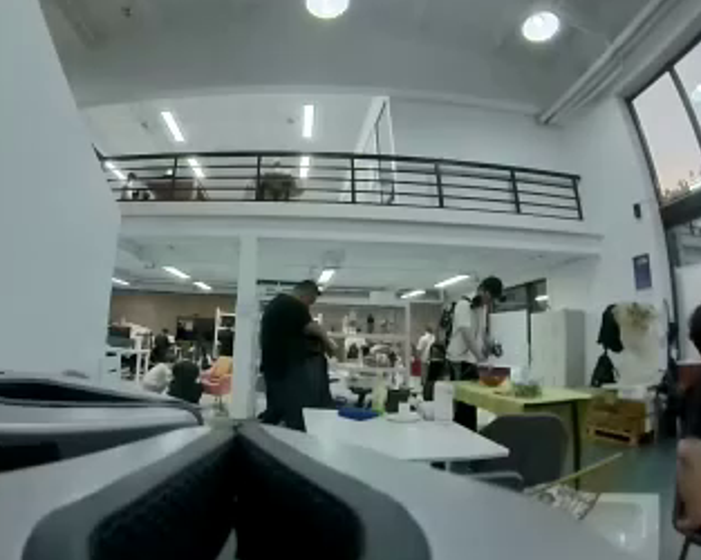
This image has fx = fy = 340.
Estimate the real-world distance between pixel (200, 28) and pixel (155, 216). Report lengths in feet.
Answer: 10.9
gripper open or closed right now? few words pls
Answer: Looks closed
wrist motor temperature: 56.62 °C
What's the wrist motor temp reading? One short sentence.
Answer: The wrist motor temperature reads 56.62 °C.
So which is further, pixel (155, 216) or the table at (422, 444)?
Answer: pixel (155, 216)
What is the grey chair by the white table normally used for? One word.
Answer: Sitting
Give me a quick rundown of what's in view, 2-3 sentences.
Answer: It's a high-ceilinged white indoor workspace with a railed mezzanine above and shelving and people further back below. Two people are standing near the middle, by a white table and a yellowish-green one with assorted items on them. Dark gripper parts fill the bottom of the frame, and there's a big window at upper right.
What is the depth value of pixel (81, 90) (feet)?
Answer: 13.0
